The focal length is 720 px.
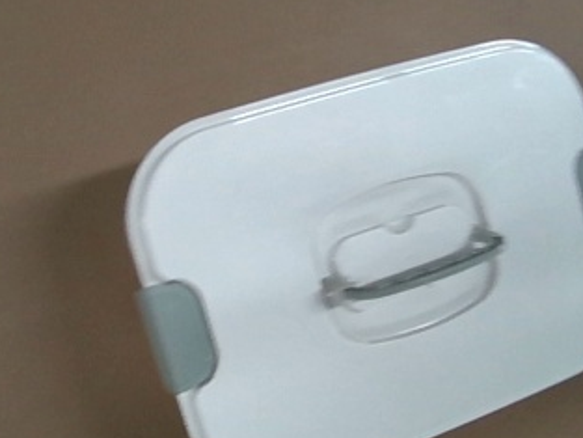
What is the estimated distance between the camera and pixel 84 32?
21.86 inches

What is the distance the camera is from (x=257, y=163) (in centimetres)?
44.1

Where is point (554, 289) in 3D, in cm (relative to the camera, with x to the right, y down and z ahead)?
(18.1, 4.9, 50.8)

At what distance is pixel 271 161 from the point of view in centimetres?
44.3

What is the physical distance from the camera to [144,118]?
1.867 feet

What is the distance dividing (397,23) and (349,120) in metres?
0.21

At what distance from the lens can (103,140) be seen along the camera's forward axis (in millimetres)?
559

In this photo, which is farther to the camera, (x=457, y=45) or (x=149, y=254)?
(x=457, y=45)

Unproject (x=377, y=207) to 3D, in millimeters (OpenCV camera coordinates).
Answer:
(54, -7, 466)

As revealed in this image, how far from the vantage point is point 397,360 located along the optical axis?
1.543 ft

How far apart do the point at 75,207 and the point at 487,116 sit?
0.31 m

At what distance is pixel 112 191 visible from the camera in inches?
22.09

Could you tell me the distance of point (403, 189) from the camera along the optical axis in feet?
1.55

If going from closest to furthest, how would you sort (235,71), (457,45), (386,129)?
(386,129), (235,71), (457,45)

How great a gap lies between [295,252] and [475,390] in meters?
0.16

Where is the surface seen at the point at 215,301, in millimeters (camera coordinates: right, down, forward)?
(-46, 49, 432)

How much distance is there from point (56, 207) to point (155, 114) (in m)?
0.11

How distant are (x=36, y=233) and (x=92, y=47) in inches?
5.95

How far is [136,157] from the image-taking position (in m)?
0.57

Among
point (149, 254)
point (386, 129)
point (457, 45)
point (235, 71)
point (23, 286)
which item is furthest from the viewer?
point (457, 45)

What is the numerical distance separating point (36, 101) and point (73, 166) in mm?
57

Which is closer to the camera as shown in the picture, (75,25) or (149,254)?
(149,254)

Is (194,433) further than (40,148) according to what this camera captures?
No
